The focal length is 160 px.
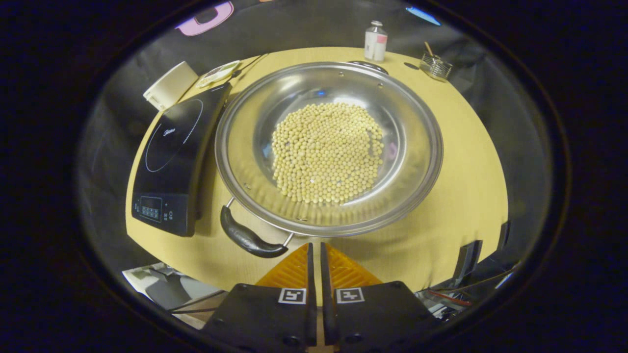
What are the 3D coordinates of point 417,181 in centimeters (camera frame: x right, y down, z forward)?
(11.1, 0.1, 14.4)

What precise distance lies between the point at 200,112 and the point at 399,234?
0.415 meters

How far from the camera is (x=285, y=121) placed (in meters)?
0.237

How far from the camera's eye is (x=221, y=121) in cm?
17.6

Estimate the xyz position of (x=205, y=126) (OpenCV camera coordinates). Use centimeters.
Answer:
(-19.3, -10.9, 21.5)

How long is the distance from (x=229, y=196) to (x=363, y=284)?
222 mm

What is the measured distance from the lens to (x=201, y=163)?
0.701 feet

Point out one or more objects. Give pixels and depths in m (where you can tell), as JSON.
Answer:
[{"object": "black induction cooktop", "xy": [171, 157]}, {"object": "wide steel pot", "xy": [245, 147], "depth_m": 0.201}]

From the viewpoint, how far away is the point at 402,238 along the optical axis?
0.561ft

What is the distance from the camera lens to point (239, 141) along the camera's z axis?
193 millimetres

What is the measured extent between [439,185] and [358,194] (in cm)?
14.0

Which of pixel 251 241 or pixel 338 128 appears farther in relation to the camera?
pixel 338 128

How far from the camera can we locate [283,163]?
0.215m

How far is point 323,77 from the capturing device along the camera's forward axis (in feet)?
0.710

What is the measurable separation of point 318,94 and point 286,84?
2.39 inches

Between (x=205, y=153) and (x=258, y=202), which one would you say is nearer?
(x=258, y=202)

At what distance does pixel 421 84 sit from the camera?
0.913 ft

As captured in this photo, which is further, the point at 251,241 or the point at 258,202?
the point at 258,202
